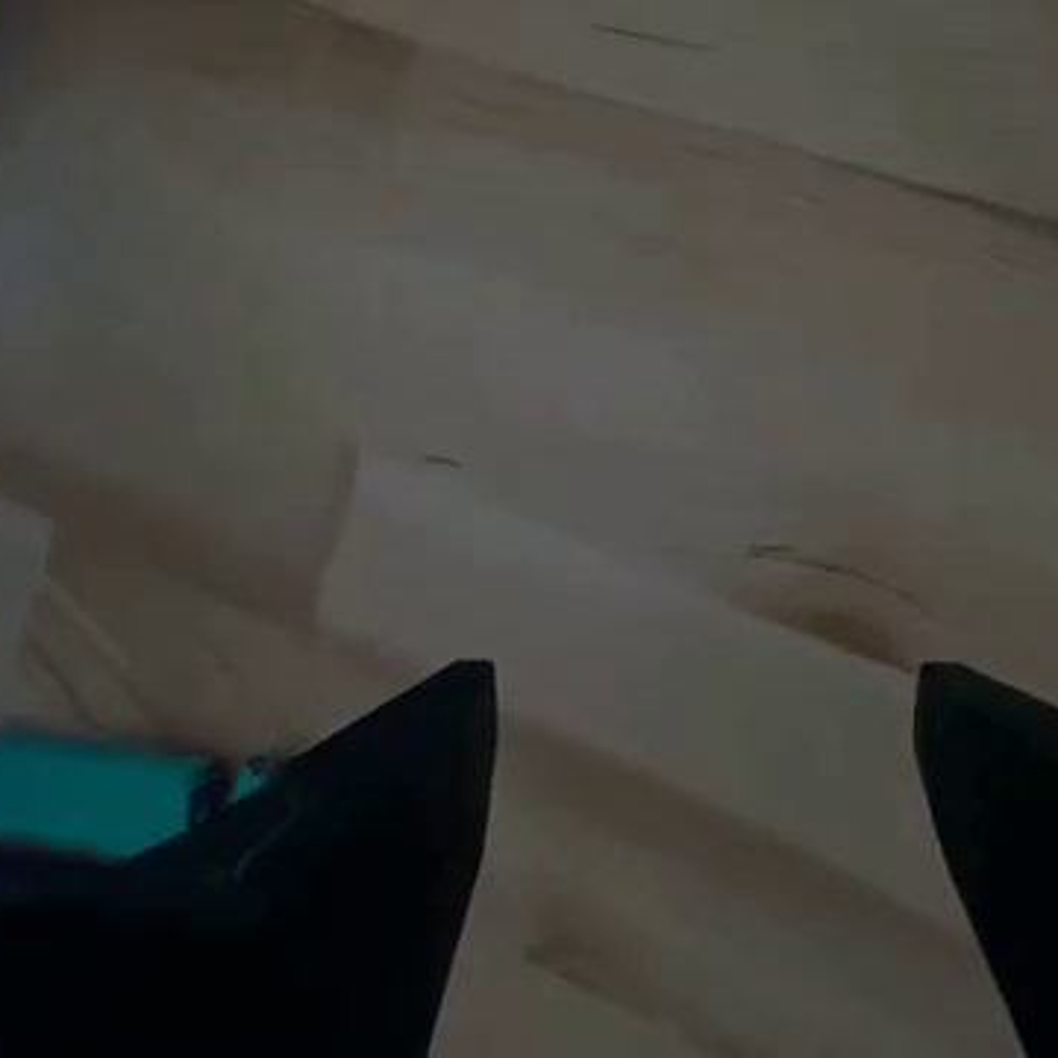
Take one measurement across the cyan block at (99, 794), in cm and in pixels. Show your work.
Actual size ≈ 2.7 cm
Edge pixels: (92, 852), (107, 739)
Size in pixels = sqrt((107 - 92)^2 + (852 - 739)^2) = 114 px
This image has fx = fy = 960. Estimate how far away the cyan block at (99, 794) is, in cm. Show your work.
Depth = focal length * actual size / size in pixels = 960 * 2.7 / 114 = 22.7 cm
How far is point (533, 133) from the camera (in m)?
0.210
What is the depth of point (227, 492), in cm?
23.3
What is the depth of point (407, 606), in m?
0.221
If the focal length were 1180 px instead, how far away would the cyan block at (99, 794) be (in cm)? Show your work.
Depth = focal length * actual size / size in pixels = 1180 * 2.7 / 114 = 27.9 cm
